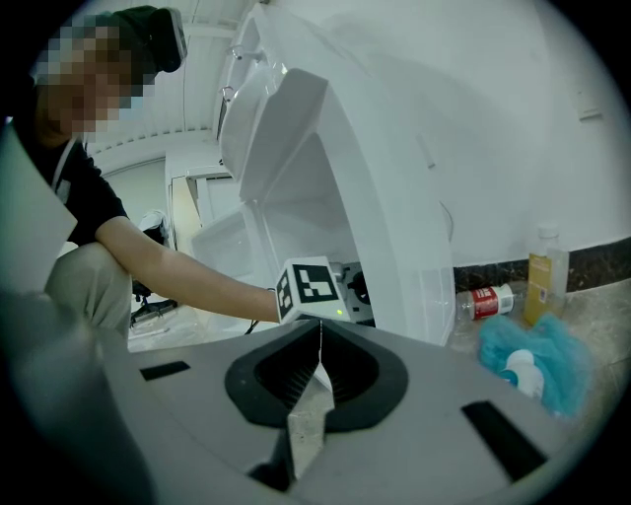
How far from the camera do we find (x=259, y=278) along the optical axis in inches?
14.75

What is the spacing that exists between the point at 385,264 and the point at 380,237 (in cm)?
2.3

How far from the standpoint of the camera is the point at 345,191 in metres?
0.124

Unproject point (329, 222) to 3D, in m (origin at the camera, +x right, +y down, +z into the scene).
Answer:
(0.035, -0.069, 0.384)

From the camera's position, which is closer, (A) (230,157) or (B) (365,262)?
(B) (365,262)

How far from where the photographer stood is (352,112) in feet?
0.309

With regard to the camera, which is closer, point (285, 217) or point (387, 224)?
point (387, 224)

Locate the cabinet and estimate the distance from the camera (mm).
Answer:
[385,197], 101 mm

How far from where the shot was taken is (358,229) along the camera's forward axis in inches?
4.95

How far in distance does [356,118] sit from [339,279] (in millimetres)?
187

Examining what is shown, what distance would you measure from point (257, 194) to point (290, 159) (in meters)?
0.155

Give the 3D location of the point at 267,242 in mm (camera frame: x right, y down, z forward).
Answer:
(-111, -16, 329)

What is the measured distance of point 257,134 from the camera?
0.145 metres

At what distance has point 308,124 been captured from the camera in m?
0.133

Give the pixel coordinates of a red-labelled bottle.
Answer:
(483, 302)

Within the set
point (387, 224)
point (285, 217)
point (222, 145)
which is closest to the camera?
point (387, 224)

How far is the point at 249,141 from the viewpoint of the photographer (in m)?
0.163

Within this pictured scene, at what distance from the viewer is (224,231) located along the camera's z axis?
1.263 ft

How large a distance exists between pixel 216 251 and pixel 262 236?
0.214 meters
